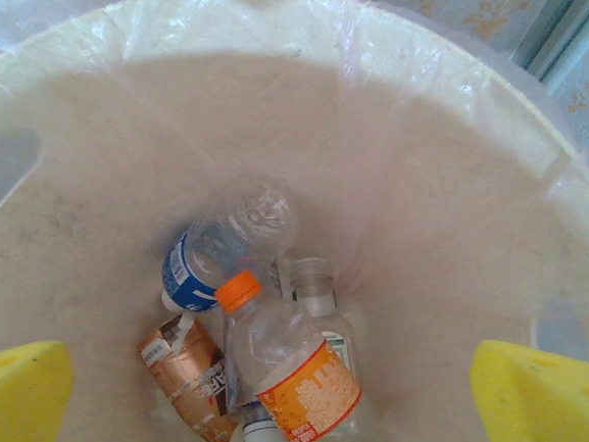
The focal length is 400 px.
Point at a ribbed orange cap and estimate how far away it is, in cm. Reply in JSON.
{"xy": [239, 291], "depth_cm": 25.3}
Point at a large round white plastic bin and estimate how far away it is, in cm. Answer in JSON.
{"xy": [443, 196], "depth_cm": 19.1}
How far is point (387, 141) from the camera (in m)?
0.20
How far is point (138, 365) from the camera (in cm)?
33.5
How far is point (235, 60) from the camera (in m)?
0.21
